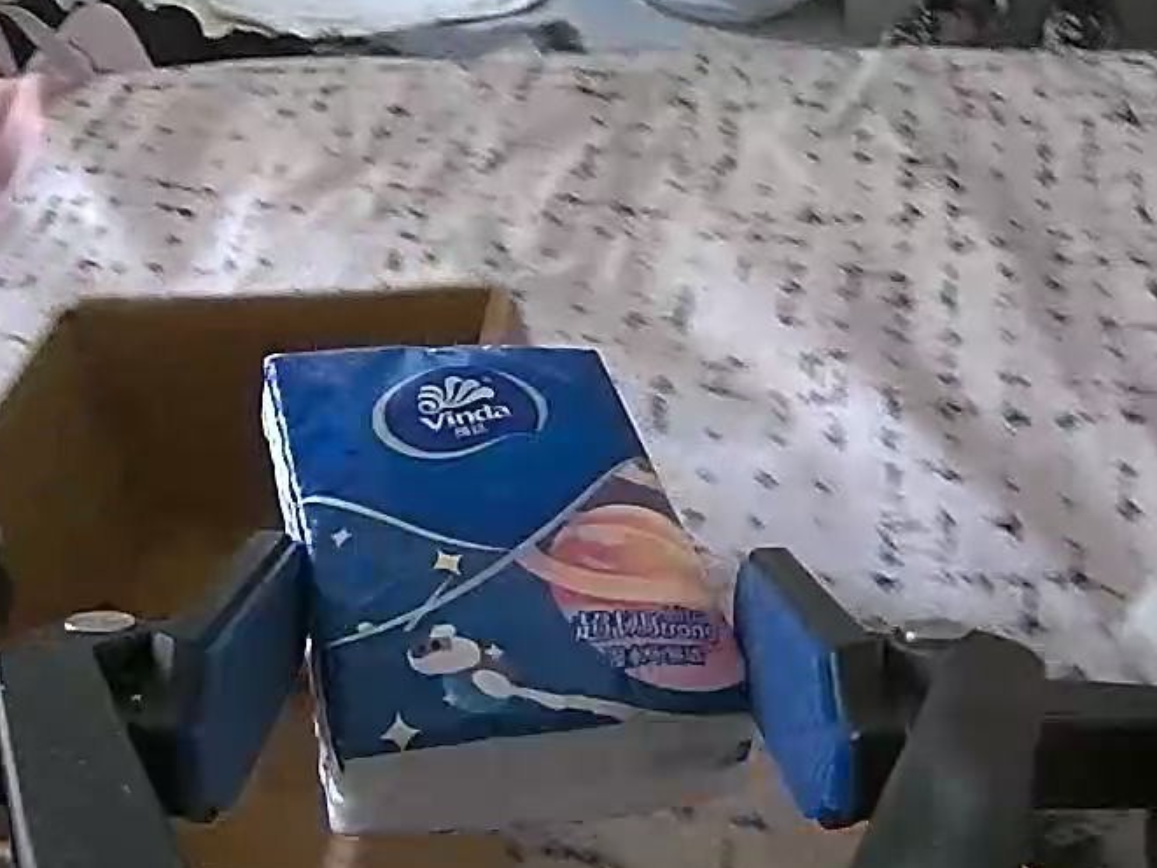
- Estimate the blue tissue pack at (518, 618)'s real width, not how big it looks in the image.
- About 0.042 meters
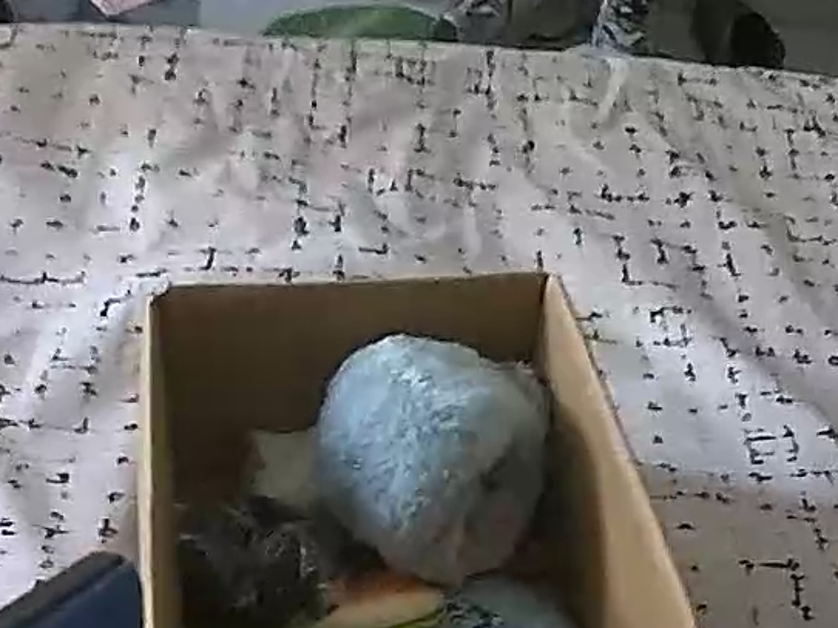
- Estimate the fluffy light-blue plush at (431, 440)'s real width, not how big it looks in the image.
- About 0.085 meters
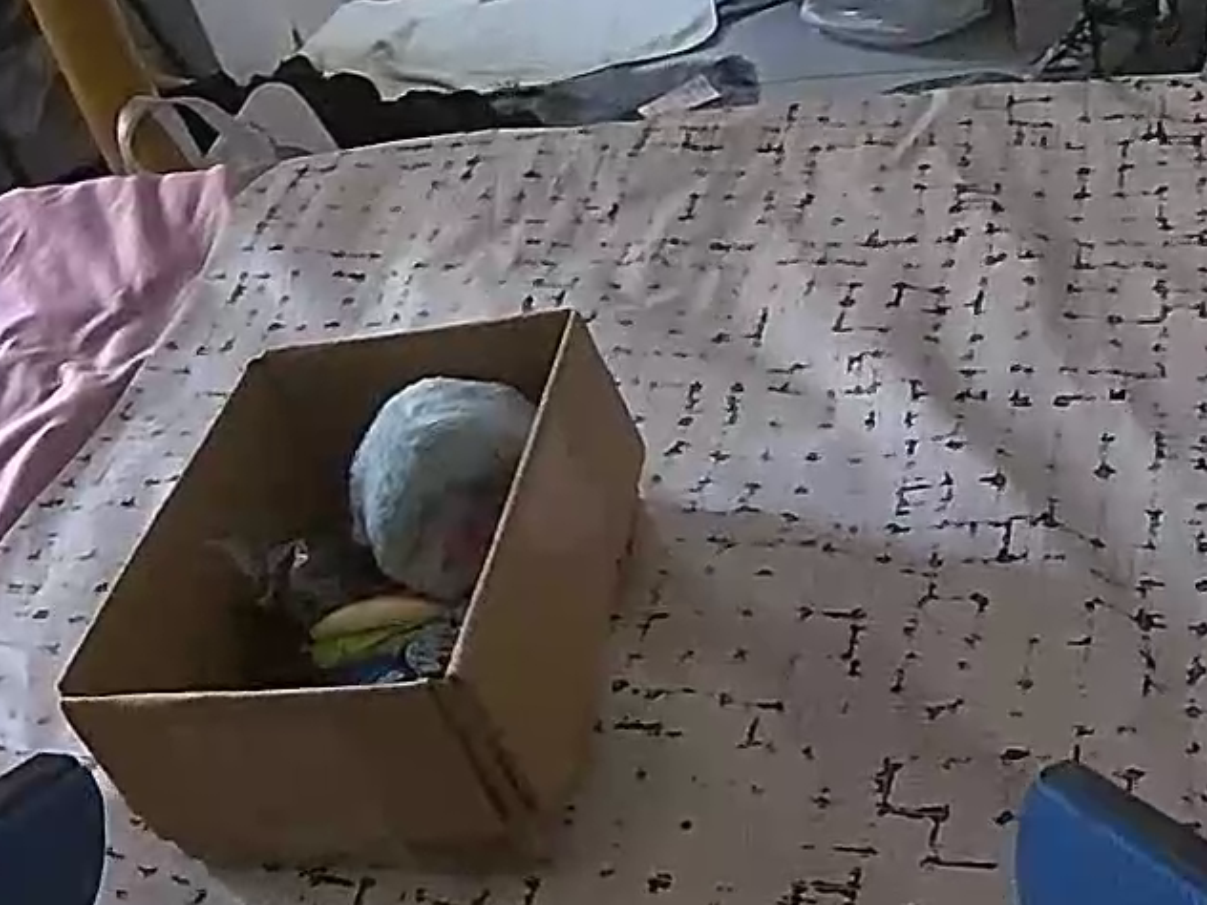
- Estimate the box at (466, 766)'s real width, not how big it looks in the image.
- About 0.192 meters
